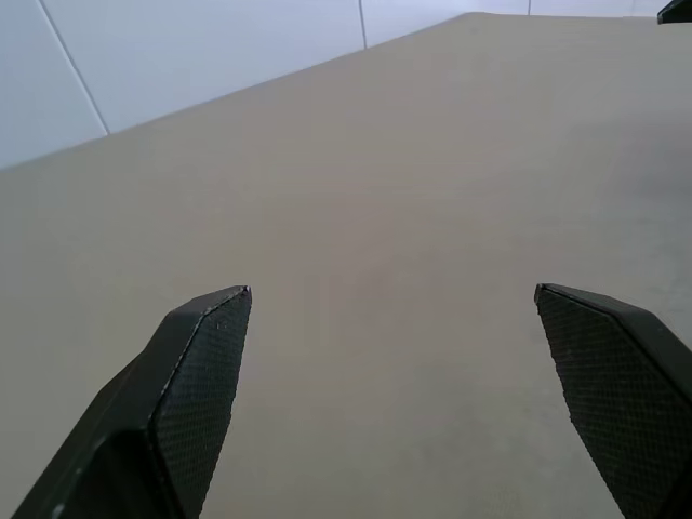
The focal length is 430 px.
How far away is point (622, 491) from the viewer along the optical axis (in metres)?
0.071

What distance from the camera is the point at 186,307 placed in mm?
79

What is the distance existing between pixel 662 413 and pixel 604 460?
0.060ft

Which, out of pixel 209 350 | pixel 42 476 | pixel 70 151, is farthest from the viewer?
pixel 70 151

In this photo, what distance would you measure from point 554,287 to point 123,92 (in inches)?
24.92

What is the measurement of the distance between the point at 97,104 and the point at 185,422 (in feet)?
2.064

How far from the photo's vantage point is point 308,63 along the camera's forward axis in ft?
2.310

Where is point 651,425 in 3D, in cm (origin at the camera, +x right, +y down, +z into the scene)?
(4.7, 2.5, 6.5)

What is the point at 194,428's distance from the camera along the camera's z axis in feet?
0.221

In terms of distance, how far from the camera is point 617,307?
0.249 feet

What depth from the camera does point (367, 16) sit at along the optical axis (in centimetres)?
72.9

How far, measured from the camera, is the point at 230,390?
0.088 meters

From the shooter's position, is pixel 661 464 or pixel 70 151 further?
pixel 70 151

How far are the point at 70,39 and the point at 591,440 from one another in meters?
0.661

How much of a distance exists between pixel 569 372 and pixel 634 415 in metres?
0.020

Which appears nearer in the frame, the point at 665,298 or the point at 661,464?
the point at 661,464

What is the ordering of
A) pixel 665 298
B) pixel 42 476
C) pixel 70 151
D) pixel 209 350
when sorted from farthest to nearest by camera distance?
1. pixel 70 151
2. pixel 665 298
3. pixel 209 350
4. pixel 42 476

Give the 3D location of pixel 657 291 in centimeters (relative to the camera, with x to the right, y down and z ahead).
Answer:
(14.7, 1.4, 19.8)

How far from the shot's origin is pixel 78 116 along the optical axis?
56.3 cm

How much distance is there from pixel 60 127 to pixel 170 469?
2.111 ft

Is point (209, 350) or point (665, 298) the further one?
point (665, 298)

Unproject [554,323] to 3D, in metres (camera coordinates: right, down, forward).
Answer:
(0.046, 0.014, 0.094)

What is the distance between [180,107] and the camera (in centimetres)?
61.7
